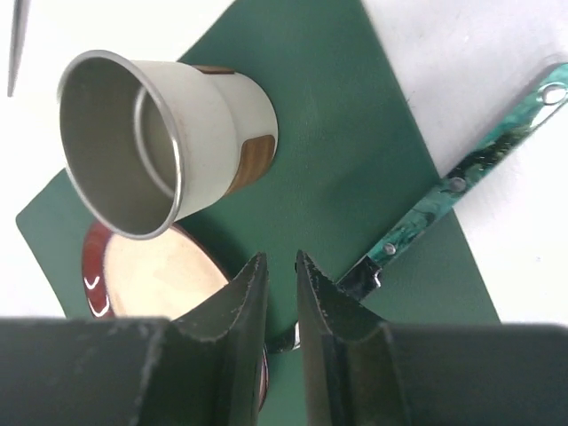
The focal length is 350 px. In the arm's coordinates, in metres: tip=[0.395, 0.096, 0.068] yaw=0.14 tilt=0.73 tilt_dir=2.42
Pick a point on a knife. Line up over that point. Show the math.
Knife: pixel (545, 99)
Going straight down, the gripper lands at: (333, 218)
Gap right in the picture: about 0.085 m
Gap up in the picture: about 0.065 m
Picture right, in the arm's axes = (cos(yaw), sin(yaw)) = (cos(0.14), sin(0.14)) = (0.990, 0.140)
Picture up, in the arm's axes = (-sin(yaw), cos(yaw)) = (-0.140, 0.990)
Move = gap right * picture right + gap up * picture up = 0.085 * (0.990, 0.140) + 0.065 * (-0.140, 0.990) = (0.075, 0.076) m
Target = tip + move = (0.395, 0.096) + (0.075, 0.076) = (0.470, 0.172) m
Length of the move = sqrt(0.075^2 + 0.076^2) = 0.107 m
Lined up already (within 0.02 m)? 0.107 >= 0.02, so no
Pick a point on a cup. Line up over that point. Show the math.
Cup: pixel (135, 177)
Going straight down, the gripper lands at: (333, 218)
Gap right in the picture: about -0.089 m
Gap up in the picture: about 0.025 m
Picture right, in the arm's axes = (cos(yaw), sin(yaw)) = (cos(0.14), sin(0.14)) = (0.990, 0.140)
Picture up, in the arm's axes = (-sin(yaw), cos(yaw)) = (-0.140, 0.990)
Move = gap right * picture right + gap up * picture up = -0.089 * (0.990, 0.140) + 0.025 * (-0.140, 0.990) = (-0.092, 0.012) m
Target = tip + move = (0.395, 0.096) + (-0.092, 0.012) = (0.303, 0.108) m
Length of the move = sqrt((-0.092)^2 + 0.012^2) = 0.093 m
Lined up already (within 0.02 m)? 0.093 >= 0.02, so no
